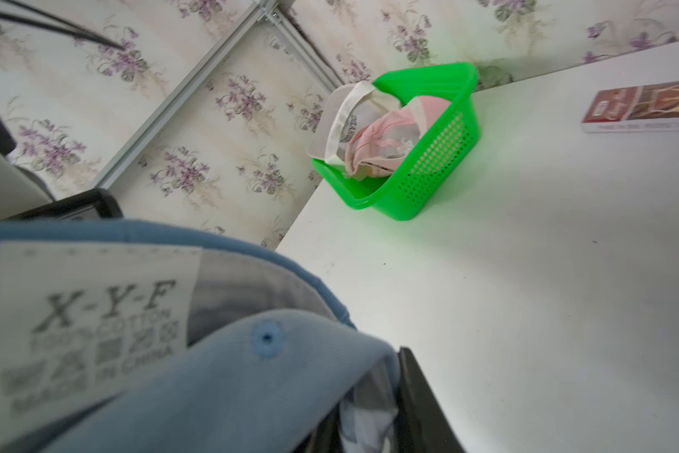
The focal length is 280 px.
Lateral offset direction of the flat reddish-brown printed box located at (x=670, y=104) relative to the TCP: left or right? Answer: right
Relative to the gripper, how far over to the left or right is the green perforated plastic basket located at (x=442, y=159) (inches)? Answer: 4.7 inches to the right
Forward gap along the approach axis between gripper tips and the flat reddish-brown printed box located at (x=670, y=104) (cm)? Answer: 22.2 centimeters
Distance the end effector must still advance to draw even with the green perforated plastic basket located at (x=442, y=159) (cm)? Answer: 34.5 centimeters
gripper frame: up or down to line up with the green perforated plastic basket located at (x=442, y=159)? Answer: down
